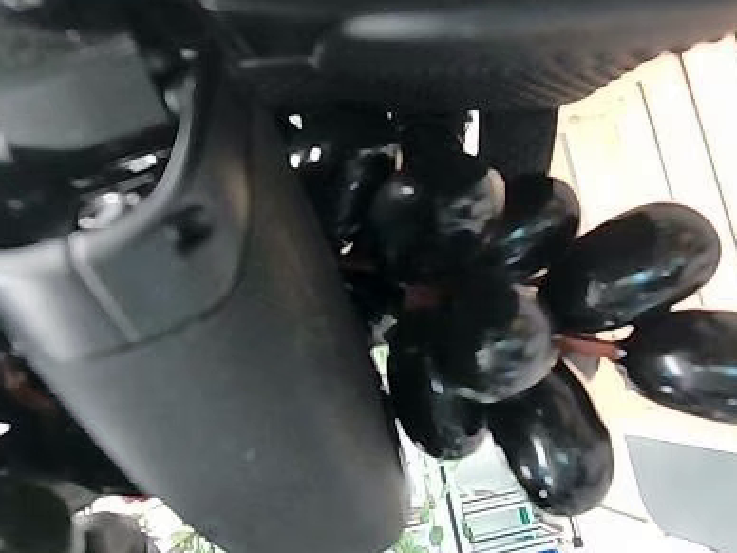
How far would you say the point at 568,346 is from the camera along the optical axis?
0.101 m

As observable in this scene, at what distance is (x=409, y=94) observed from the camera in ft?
0.244

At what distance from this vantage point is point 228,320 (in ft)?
0.196

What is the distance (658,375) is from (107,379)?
0.277ft

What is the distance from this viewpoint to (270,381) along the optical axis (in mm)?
66

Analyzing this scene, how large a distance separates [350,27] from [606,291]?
0.066 m

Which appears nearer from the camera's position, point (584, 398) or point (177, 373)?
point (177, 373)

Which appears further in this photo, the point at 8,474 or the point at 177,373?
the point at 8,474

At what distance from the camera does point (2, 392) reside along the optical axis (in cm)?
8.4

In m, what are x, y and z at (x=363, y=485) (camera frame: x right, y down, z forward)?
(-0.001, 0.030, 0.082)

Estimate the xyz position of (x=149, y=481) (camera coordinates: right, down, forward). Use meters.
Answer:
(-0.028, 0.026, 0.070)

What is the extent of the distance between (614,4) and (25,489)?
9.9 cm

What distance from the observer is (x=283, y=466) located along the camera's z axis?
0.072 meters

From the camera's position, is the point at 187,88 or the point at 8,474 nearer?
the point at 187,88

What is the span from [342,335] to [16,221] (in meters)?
0.039

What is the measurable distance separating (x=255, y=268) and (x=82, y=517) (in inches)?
4.28

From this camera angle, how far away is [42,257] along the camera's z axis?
0.052 m

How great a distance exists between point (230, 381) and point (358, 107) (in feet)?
0.157

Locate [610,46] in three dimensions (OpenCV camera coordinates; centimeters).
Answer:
(2.5, -2.4, 6.0)

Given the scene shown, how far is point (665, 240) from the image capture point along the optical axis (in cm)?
9.7

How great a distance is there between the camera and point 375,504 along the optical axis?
0.085 meters
